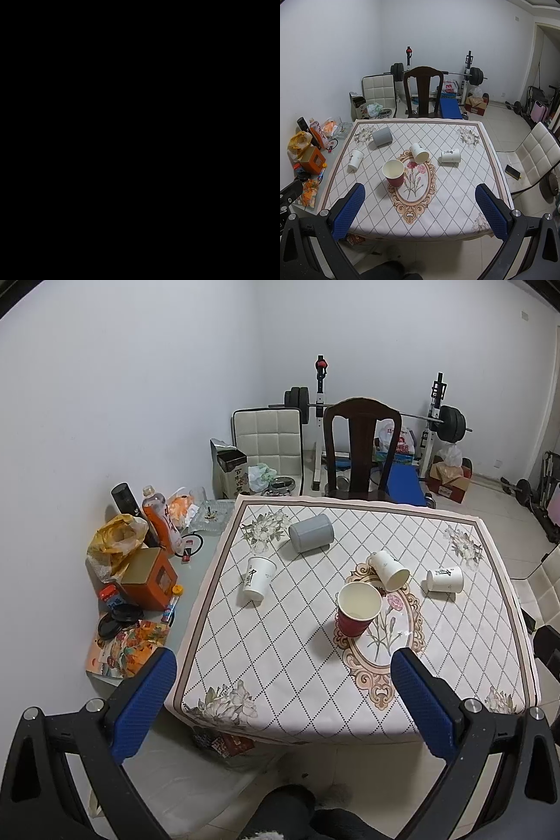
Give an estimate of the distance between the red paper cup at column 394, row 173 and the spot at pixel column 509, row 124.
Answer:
In the real scene, the red paper cup at column 394, row 173 and the spot at pixel column 509, row 124 are separated by 94.5 inches, point to point.
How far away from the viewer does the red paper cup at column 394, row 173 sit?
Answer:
From the lens, the red paper cup at column 394, row 173 is about 20.0 inches away.
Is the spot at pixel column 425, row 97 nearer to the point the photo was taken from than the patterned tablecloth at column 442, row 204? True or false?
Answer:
false
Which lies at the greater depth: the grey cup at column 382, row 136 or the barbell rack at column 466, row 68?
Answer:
When the grey cup at column 382, row 136 and the barbell rack at column 466, row 68 are compared by camera distance, the farther is the barbell rack.
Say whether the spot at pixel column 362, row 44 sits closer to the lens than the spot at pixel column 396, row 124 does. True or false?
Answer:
false
